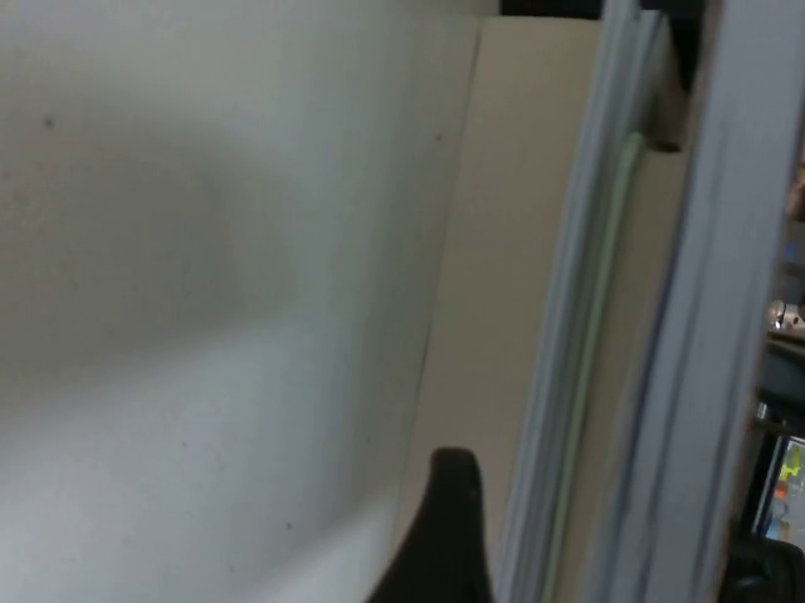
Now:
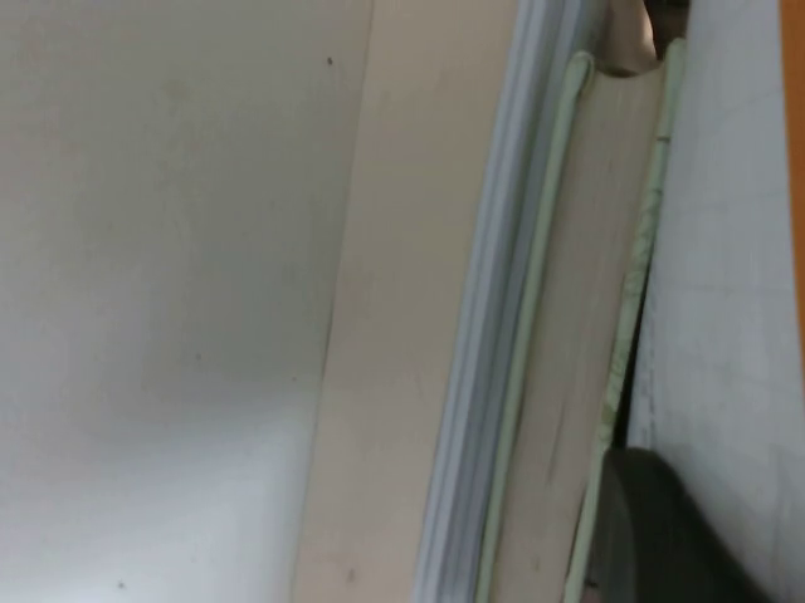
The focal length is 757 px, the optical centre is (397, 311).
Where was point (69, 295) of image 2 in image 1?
[277, 305]
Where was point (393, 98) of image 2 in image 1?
[486, 166]
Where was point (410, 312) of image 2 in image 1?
[495, 338]
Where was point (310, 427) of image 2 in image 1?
[406, 432]
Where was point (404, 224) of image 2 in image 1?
[492, 266]
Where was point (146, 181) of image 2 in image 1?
[324, 226]
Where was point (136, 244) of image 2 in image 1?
[314, 271]
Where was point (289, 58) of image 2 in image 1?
[416, 136]
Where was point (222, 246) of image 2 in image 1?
[362, 277]
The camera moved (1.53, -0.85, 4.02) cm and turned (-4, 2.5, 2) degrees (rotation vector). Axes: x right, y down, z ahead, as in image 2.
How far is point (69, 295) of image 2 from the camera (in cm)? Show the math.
Same point in image 1: (277, 305)
Lens distortion: small
With the camera's turn undone = (277, 305) rotated by (4, -2.5, -2) degrees = (241, 257)
Disparity in x = 241 - 69 = 172 px
Pixels from centre = 241 - 397 = -156 px
Depth = (focal length * move right - pixels from centre * move ahead) / disparity = (757 * 1.53 - (-156) * 4.02) / 172 = (1158.21 - (-627.12)) / 172 = 1785.33 / 172 = 10.4 cm
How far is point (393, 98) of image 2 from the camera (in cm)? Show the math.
Same point in image 1: (486, 166)
Lens distortion: small
With the camera's turn undone = (486, 166) rotated by (4, -2.5, -2) degrees = (448, 109)
Disparity in x = 448 - 393 = 55 px
Pixels from centre = 448 - 397 = 51 px
Depth = (focal length * move right - pixels from centre * move ahead) / disparity = (757 * 1.53 - 51 * 4.02) / 55 = (1158.21 - 205.02) / 55 = 953.19 / 55 = 17.3 cm
